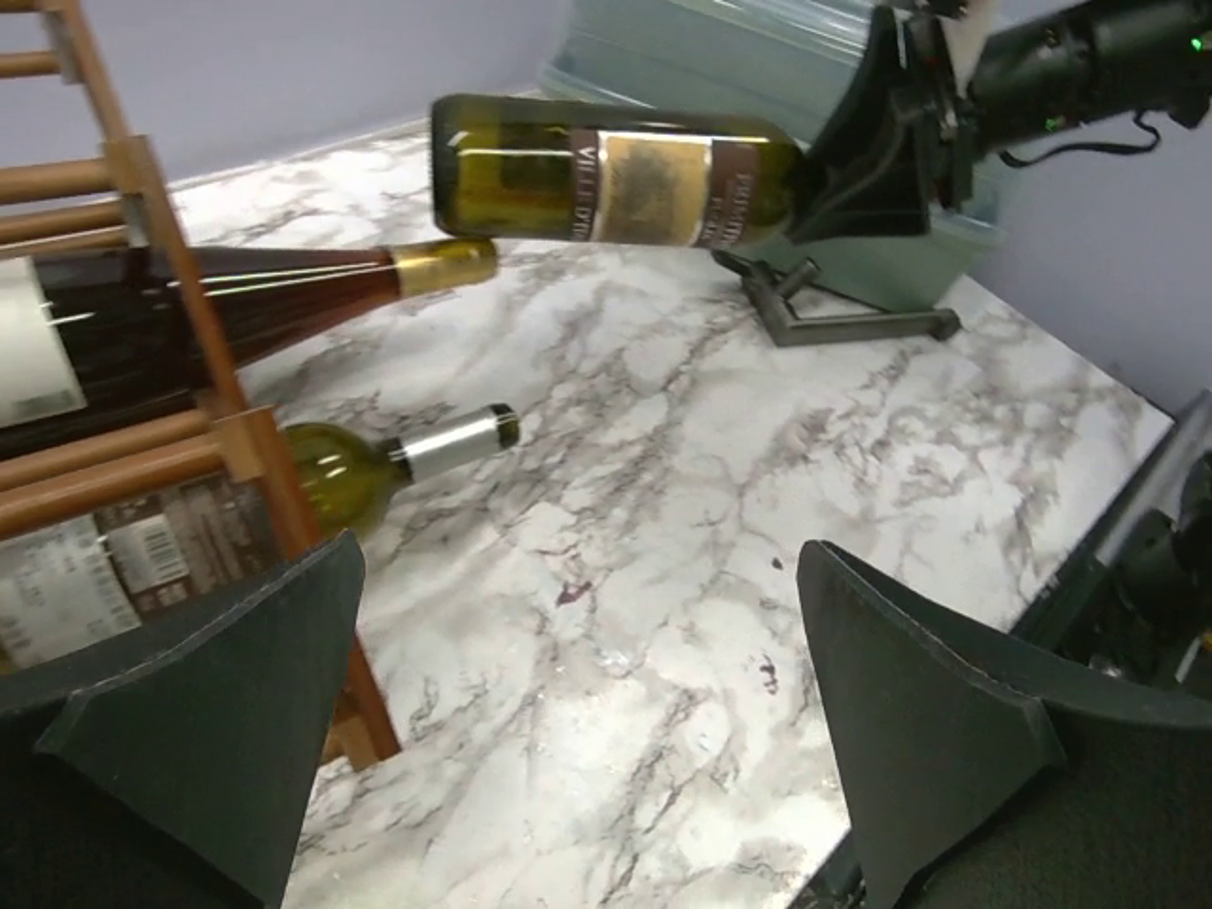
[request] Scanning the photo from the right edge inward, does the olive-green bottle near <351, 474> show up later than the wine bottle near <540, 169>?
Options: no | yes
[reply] yes
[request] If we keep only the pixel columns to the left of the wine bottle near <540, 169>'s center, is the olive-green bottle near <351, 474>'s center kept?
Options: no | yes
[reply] yes
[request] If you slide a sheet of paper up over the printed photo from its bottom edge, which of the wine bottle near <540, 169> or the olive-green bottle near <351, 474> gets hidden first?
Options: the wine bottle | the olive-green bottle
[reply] the olive-green bottle
